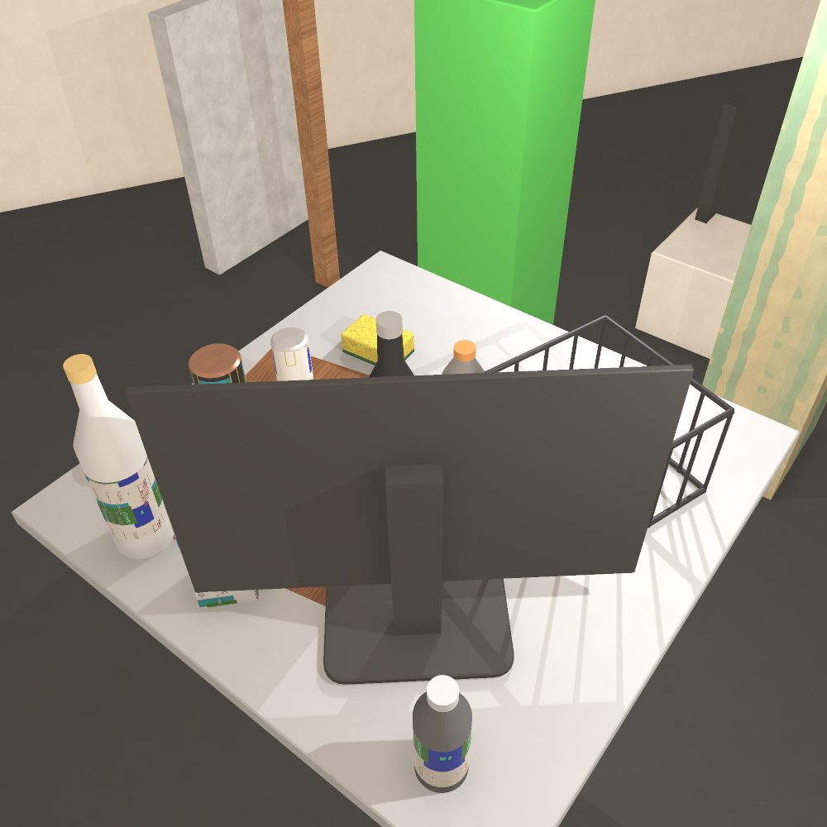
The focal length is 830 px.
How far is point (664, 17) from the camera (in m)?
3.72
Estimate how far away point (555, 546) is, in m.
0.91
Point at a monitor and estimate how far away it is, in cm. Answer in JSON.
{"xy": [333, 461], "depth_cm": 80.1}
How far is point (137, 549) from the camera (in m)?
1.06
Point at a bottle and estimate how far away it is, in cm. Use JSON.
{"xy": [442, 735], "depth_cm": 77.5}
